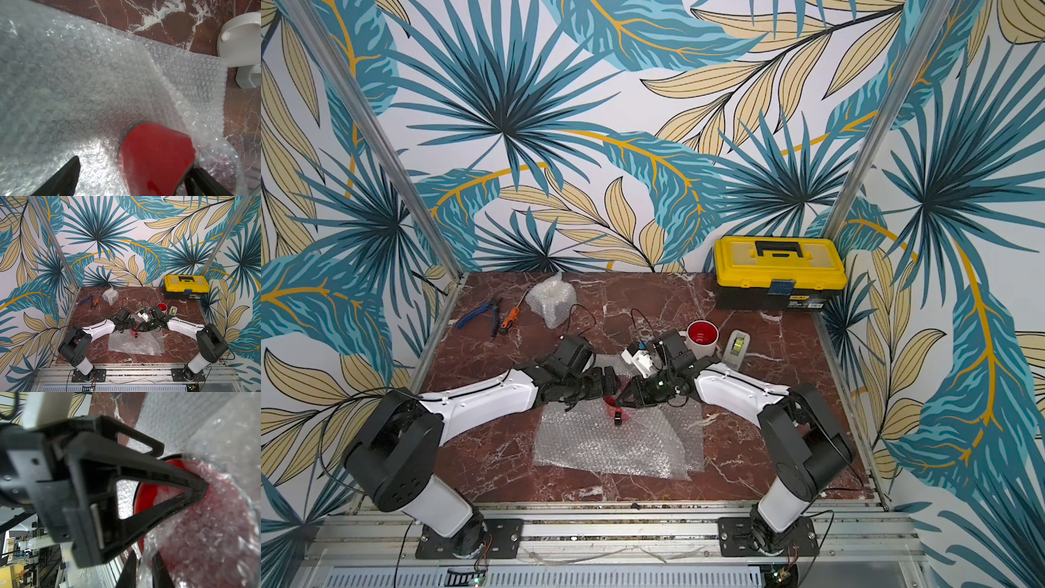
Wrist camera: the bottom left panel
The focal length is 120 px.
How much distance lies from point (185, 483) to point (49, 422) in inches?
3.62

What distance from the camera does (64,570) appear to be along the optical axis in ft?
2.468

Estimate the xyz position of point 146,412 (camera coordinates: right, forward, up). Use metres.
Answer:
(0.032, 0.228, 0.138)

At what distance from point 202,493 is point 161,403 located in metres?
0.183

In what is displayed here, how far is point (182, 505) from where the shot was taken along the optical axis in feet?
0.267

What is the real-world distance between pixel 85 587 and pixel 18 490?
20.56 inches

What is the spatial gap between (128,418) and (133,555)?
26.8cm

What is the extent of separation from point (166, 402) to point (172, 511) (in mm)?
183

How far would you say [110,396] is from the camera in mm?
347

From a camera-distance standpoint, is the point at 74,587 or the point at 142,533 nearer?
the point at 142,533

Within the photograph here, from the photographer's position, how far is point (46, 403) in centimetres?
7.4

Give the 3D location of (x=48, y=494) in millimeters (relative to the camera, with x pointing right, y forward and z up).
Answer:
(-41, 67, -2)

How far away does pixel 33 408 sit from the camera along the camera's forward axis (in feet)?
0.234

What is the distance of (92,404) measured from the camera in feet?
1.479

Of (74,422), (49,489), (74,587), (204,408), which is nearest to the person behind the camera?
(49,489)

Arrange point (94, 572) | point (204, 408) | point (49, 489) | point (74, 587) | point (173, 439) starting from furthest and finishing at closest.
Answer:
point (74, 587), point (94, 572), point (173, 439), point (204, 408), point (49, 489)

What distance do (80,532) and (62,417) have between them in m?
0.081

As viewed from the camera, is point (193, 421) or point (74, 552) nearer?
point (74, 552)

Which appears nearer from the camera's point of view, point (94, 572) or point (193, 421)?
point (193, 421)

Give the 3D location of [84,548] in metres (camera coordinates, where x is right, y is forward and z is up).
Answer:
(-0.023, 0.065, -0.028)

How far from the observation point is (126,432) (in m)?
0.145

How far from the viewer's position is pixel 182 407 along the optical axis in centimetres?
16.6

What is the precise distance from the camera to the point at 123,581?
0.067 m
